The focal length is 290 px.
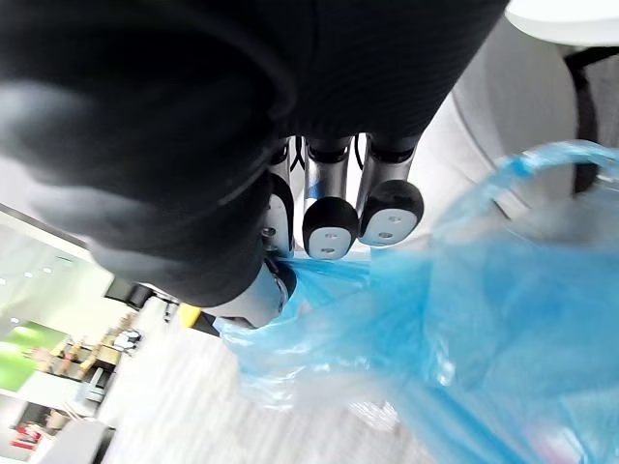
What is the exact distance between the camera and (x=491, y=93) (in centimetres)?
44.8

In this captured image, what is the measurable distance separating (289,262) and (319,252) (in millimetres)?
17

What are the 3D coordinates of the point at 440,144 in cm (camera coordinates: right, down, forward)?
(21.0, -14.9, 44.2)

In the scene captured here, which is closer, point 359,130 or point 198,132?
point 198,132

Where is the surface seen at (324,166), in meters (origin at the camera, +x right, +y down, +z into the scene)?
(0.009, -0.031, 0.117)

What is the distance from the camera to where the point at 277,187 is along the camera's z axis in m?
0.096

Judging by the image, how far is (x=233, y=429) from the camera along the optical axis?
1244 mm

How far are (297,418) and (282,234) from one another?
3.422 feet

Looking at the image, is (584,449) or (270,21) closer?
(270,21)

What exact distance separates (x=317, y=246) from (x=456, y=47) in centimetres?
7.3

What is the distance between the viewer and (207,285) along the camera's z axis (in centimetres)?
7.2

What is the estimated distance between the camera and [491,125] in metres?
0.441

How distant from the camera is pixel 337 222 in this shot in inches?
4.17

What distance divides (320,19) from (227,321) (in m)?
0.086

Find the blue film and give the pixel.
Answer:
(455,320)

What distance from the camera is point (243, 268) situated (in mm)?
78

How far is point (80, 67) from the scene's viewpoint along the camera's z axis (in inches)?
1.46

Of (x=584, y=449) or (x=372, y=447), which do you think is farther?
(x=372, y=447)
